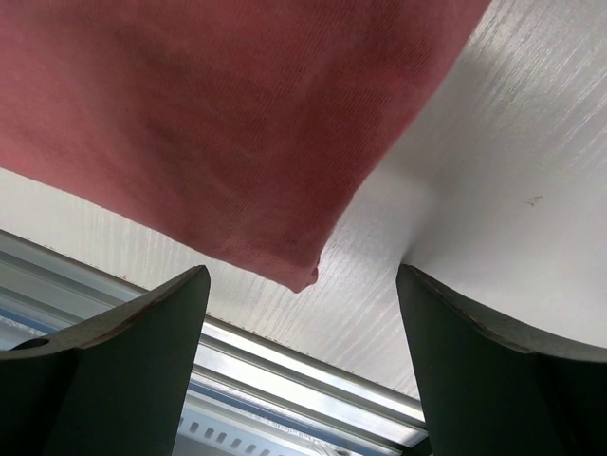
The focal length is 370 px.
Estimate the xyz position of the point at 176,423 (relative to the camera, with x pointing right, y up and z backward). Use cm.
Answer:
(-4.0, -6.3, -11.8)

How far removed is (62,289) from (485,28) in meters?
0.222

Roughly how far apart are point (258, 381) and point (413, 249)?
5.00 inches

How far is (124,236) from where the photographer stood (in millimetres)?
171

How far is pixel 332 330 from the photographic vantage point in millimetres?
181

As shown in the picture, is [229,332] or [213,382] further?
[213,382]

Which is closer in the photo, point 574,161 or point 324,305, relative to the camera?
point 574,161

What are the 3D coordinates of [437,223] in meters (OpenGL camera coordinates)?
(0.051, 0.002, -0.139)

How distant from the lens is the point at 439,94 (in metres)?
0.113

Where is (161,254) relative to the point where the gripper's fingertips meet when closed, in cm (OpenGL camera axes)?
(-6.4, 0.5, -2.4)

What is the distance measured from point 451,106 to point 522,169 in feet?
0.110

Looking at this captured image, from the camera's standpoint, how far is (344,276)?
0.161 m

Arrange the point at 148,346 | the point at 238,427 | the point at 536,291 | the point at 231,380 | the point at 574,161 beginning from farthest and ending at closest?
the point at 238,427 → the point at 231,380 → the point at 536,291 → the point at 574,161 → the point at 148,346

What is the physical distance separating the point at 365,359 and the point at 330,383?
0.029 m

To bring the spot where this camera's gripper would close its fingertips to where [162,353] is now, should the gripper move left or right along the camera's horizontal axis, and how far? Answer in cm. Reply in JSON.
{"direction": "left", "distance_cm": 3.8}

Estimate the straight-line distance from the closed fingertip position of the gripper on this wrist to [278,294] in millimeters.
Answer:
30

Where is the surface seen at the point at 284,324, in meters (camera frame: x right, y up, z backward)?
(-0.009, -0.048, -0.185)

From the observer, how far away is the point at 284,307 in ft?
0.586

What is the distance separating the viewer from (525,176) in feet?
0.405

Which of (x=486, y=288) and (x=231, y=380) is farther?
(x=231, y=380)

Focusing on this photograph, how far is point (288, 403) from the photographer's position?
0.725 feet

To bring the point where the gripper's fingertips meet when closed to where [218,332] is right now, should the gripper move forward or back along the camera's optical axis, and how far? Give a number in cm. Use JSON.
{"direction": "forward", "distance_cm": 4.7}

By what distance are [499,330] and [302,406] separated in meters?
0.167

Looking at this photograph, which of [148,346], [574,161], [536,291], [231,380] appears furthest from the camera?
[231,380]

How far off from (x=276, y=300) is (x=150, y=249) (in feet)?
0.210

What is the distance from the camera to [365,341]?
0.182 metres

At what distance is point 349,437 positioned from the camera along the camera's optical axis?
23.0cm
